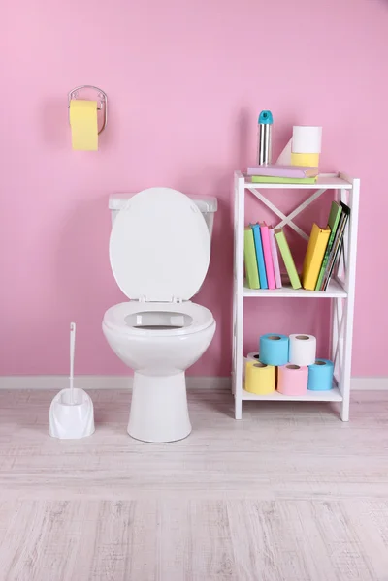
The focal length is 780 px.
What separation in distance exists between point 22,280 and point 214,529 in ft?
4.73

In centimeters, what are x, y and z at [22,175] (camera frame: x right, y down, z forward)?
(-68, -46, 311)

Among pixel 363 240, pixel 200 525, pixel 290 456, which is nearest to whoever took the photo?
pixel 200 525

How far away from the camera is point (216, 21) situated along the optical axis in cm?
299

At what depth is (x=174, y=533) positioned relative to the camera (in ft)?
7.23

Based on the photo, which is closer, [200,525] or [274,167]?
[200,525]

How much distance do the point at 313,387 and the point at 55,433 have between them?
1.00 meters

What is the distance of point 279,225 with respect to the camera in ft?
10.3

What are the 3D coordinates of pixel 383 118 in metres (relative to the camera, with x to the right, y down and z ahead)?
(0.75, -0.68, 3.08)

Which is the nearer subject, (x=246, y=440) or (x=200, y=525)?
(x=200, y=525)

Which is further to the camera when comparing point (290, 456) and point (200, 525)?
point (290, 456)

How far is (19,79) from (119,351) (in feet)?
3.81

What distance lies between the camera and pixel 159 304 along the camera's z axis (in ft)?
9.59

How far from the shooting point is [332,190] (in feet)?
10.3

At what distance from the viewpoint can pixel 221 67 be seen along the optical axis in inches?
119

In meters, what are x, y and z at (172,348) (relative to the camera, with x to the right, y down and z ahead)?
(-0.07, 0.19, 2.62)

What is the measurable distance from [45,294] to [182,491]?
1.16 m

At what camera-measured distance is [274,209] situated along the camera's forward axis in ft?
10.2

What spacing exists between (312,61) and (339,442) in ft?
4.78

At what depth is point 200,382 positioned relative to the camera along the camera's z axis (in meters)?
3.32

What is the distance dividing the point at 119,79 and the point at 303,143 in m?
0.76

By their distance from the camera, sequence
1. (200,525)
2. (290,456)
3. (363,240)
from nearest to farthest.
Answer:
(200,525)
(290,456)
(363,240)

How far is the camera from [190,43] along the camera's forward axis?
118 inches
